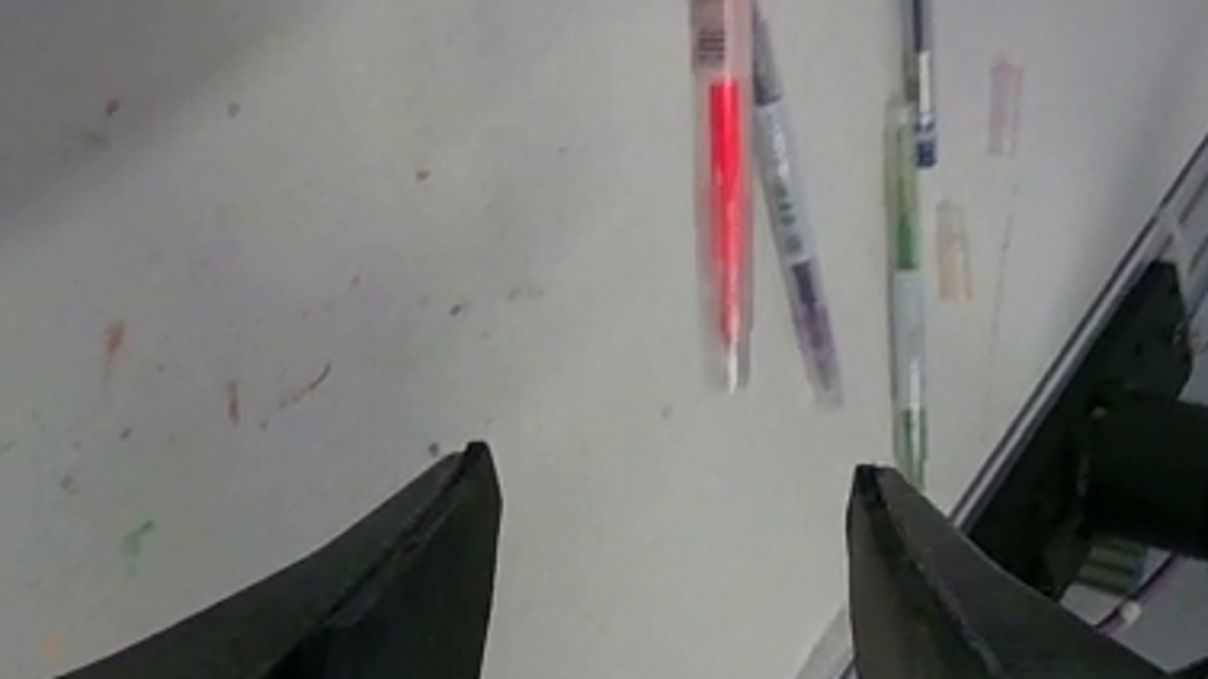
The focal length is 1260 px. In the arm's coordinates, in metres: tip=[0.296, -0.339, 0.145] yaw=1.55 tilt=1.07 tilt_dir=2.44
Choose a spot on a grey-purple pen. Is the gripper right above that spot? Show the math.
Grey-purple pen: at (773, 129)
Spot straight below the gripper: (164, 363)
Offset right in the picture ≈ 0.171 m
Offset up in the picture ≈ 0.050 m
Picture right, in the arm's axes = (cos(yaw), sin(yaw)) = (cos(1.55), sin(1.55)) = (0.021, 1.000)
Picture up, in the arm's axes = (-sin(yaw), cos(yaw)) = (-1.000, 0.021)
Move = offset right × picture right + offset up × picture up = 0.171 × (0.021, 1.000) + 0.050 × (-1.000, 0.021) = (-0.046, 0.172) m
Goal = tip + move = (0.296, -0.339) + (-0.046, 0.172) = (0.250, -0.167) m
Length of the move = √((-0.046)² + 0.172²) = 0.178 m
Lined up (within 0.02 m)? 0.178 ≥ 0.02, so no
